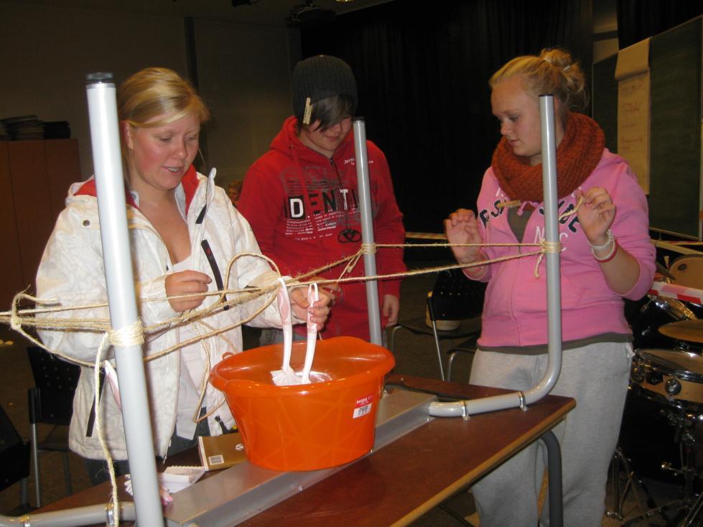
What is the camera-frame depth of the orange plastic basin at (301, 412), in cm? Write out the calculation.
Edges: (211, 370), (391, 370)
Actual span across the line of sight ≈ 25.7 cm
Apparent span = 391 − 211 = 180 px
Focal length ≈ 620 px
Depth = focal length × actual span ÷ apparent span = 620 × 25.7 ÷ 180 = 88.5 cm
